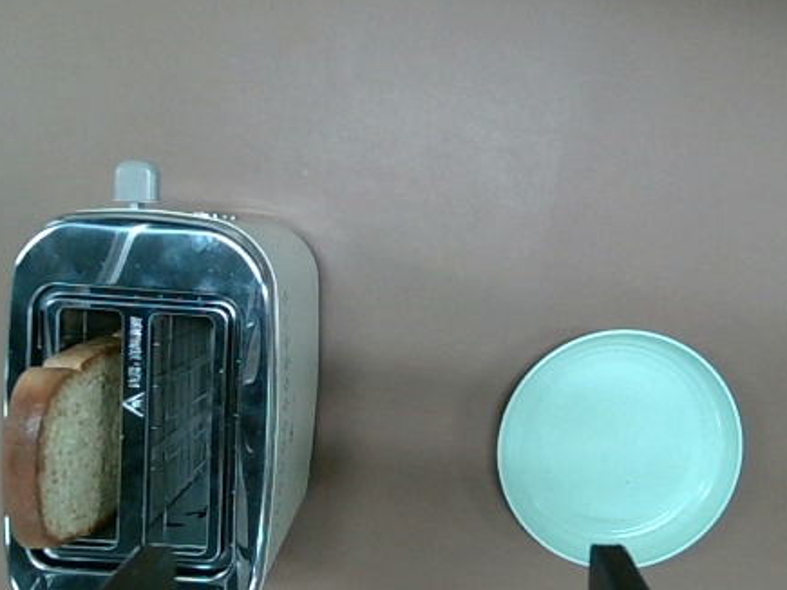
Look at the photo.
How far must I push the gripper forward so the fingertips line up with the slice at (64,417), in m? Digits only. 0.202
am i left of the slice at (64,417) no
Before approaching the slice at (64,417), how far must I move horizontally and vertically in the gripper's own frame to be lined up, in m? left by 0.183, down by 0.021
